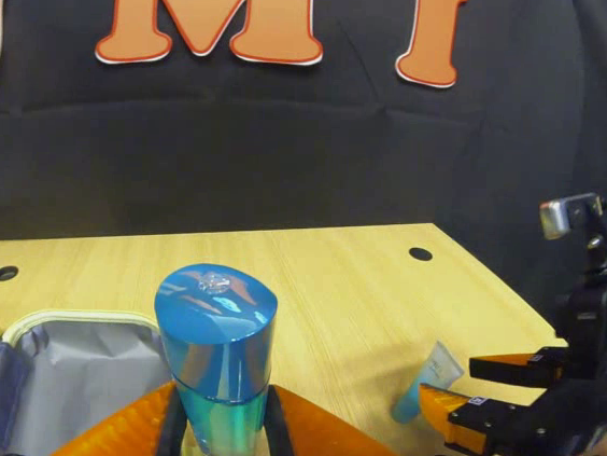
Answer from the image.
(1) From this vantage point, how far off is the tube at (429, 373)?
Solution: It's 32.0 cm away.
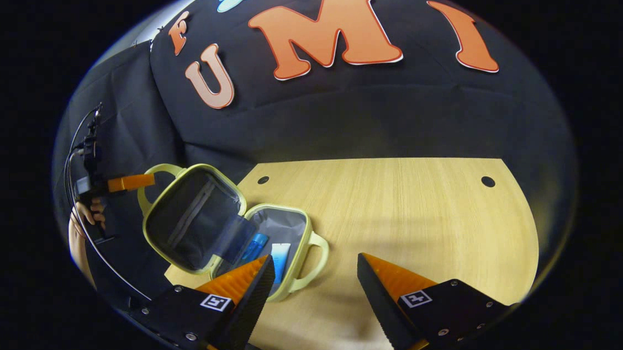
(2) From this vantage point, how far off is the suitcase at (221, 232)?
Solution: It's 42.8 cm away.
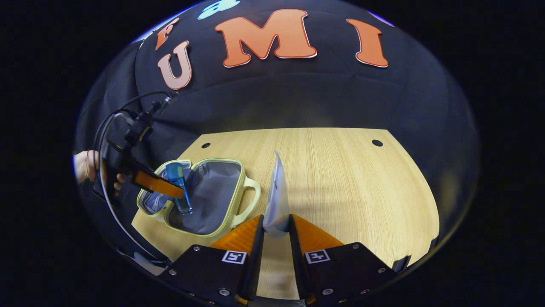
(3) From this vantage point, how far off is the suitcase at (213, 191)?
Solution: It's 41.4 cm away.
